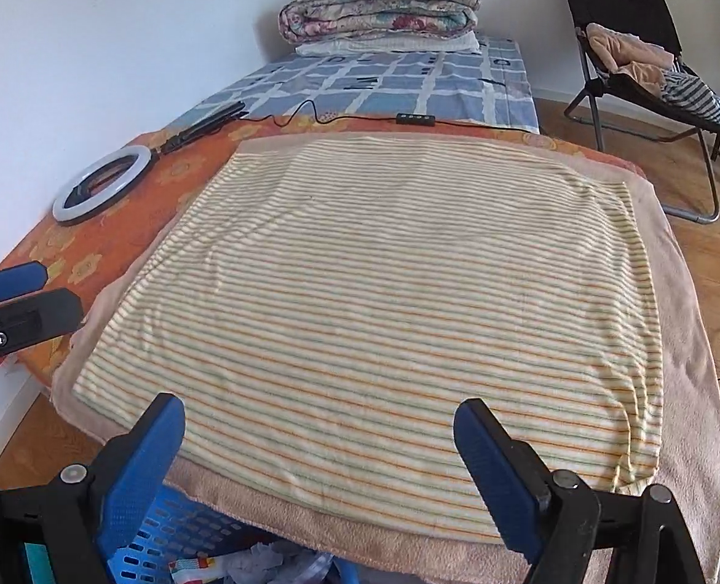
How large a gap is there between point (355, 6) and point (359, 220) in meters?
1.162

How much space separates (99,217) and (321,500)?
0.627 meters

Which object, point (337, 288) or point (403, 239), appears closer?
point (337, 288)

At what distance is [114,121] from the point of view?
77.6cm

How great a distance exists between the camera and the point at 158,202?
550 millimetres

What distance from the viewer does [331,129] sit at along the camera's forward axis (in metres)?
0.639

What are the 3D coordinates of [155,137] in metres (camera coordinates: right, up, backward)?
(-0.518, 0.406, -0.812)

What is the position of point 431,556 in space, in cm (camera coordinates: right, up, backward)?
(5.1, -16.7, -19.6)

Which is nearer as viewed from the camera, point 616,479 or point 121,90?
point 616,479

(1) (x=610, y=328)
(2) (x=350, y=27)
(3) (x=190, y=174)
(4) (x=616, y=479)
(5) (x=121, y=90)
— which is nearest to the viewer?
(4) (x=616, y=479)

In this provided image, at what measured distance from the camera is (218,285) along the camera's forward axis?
1.215 ft

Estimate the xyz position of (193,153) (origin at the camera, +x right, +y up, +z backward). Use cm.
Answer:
(-32.9, 28.2, -67.0)

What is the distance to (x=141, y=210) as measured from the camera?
1.778ft

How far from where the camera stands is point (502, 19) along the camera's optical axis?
132.4 cm

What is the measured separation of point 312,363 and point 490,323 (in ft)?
0.506

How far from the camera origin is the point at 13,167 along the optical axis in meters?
0.537

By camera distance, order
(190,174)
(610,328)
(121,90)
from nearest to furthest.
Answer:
(610,328) < (190,174) < (121,90)

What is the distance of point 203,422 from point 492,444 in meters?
0.252

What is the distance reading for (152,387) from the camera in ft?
0.975

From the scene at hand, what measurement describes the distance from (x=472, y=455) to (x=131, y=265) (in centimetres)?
46.3

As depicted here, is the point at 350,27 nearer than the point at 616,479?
No

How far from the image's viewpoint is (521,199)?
41.6 cm
